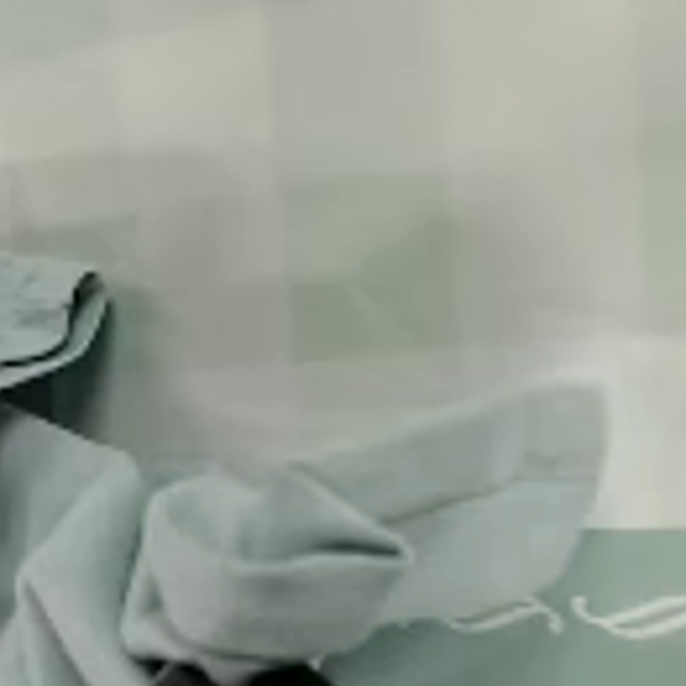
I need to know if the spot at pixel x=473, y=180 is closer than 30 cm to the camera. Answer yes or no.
yes
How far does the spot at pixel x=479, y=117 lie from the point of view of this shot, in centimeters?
approximately 25.8 cm
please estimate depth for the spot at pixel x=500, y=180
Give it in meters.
approximately 0.257 m
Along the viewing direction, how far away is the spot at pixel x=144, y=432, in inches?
approximately 11.7 in
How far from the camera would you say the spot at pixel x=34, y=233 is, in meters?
approximately 0.304 m
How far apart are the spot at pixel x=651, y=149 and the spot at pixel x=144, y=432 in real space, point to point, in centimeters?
approximately 13.5 cm
